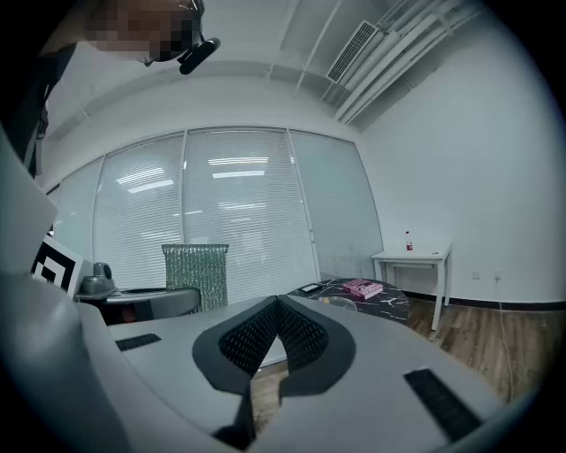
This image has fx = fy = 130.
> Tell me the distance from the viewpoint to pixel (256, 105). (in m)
1.269 m
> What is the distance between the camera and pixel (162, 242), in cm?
84.4 cm
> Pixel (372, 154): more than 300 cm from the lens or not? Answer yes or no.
No
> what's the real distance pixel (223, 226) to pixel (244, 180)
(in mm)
455 mm
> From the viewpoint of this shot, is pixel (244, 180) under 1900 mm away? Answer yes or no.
Yes
